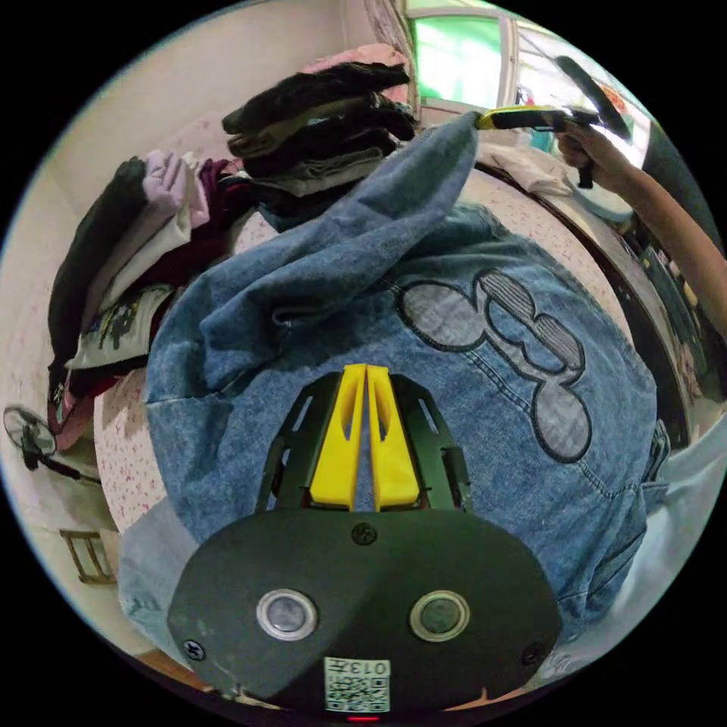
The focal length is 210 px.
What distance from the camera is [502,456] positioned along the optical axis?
170mm

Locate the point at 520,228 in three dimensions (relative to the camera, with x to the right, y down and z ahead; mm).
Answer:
(308, -280, 299)

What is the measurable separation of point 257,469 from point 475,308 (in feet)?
0.96

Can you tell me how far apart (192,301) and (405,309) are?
23.5 centimetres

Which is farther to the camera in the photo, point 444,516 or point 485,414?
point 485,414

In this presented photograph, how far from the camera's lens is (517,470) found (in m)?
0.16

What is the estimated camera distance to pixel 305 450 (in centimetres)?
7.3

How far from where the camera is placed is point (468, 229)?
25.7 cm

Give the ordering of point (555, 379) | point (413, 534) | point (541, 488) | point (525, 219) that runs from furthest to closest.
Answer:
point (525, 219) → point (555, 379) → point (541, 488) → point (413, 534)

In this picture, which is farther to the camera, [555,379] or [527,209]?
[527,209]

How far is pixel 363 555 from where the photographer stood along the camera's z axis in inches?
1.60

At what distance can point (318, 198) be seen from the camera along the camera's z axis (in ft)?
1.00

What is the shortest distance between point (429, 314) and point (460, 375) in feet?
0.24

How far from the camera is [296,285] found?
0.558 ft

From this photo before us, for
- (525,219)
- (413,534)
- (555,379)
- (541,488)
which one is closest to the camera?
(413,534)

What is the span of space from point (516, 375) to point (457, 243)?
0.20 metres

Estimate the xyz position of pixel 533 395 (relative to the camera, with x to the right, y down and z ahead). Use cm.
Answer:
(18.1, 2.9, 18.6)

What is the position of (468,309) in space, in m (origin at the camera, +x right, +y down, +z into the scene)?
(0.119, -0.070, 0.225)

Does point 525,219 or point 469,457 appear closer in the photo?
point 469,457

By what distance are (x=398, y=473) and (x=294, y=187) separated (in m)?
0.43

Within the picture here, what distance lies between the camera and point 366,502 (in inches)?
6.49

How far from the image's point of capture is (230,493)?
165 millimetres

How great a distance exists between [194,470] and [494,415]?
1.036ft
